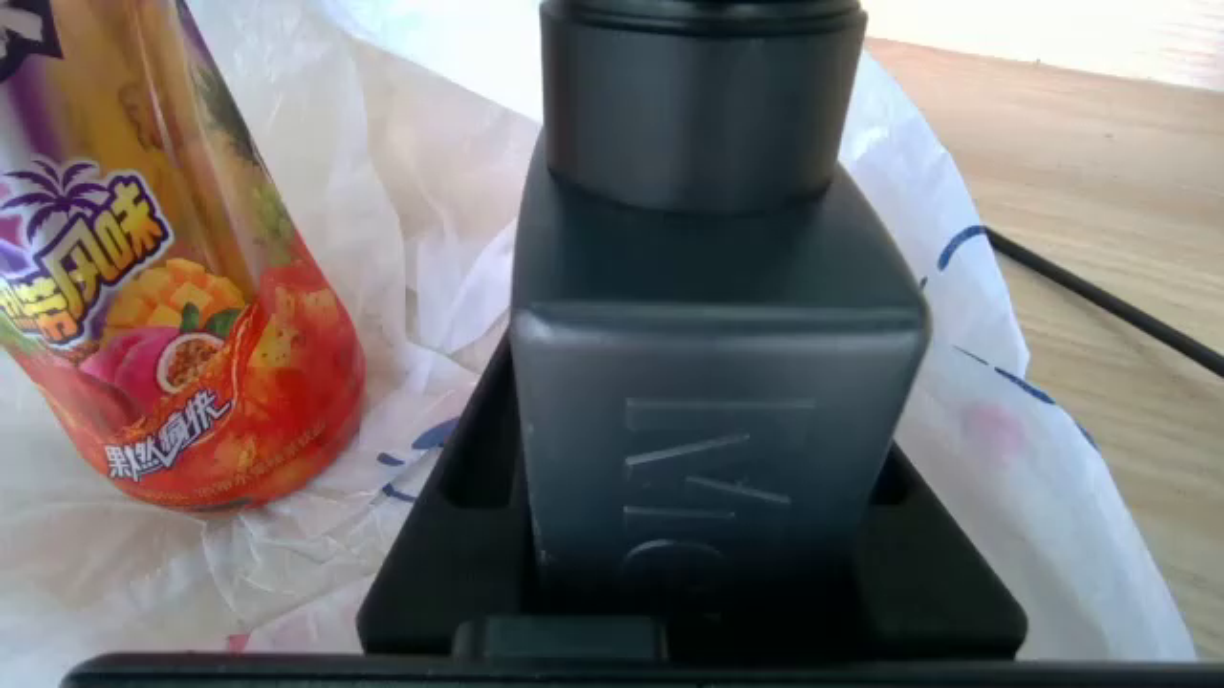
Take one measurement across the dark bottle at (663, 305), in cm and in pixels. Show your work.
Actual size ≈ 3.4 cm
Endpoints: (513, 305), (924, 305)
Size in the image = 924 - 513 = 411 px
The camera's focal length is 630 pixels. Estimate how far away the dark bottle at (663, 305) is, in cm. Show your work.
Depth = focal length × actual size / size in the image = 630 × 3.4 / 411 = 5.2 cm
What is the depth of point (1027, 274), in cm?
21.7
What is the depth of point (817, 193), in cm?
6.4
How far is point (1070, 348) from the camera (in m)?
0.193
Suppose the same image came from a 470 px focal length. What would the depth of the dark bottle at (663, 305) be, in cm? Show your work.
Depth = focal length × actual size / size in the image = 470 × 3.4 / 411 = 3.9 cm
